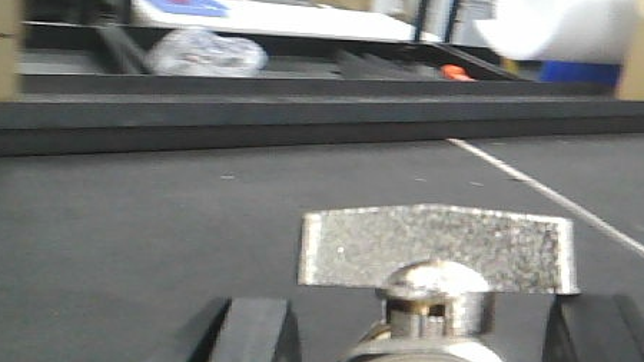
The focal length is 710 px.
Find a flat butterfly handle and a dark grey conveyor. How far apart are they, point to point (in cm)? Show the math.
Flat butterfly handle: at (438, 249), depth ≈ 11.9 cm
Dark grey conveyor: at (183, 228), depth ≈ 87.2 cm
Difference in the image plane ≈ 29.4 cm
Depth difference = 87.2 - 11.9 = 75.3 cm
Straight-line distance = √(difference in the image plane² + depth difference²) = √(29.4² + 75.3²) = 80.8 cm
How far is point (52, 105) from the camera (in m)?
1.004
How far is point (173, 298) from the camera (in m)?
0.726
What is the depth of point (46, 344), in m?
0.629
